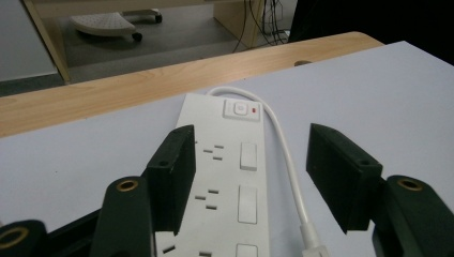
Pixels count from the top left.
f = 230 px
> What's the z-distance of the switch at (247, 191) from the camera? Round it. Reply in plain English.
Around 0.18 m.
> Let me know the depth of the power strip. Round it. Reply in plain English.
Close to 0.16 m.
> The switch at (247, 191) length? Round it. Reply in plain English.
I'd say 0.03 m.
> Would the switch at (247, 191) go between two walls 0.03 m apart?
yes
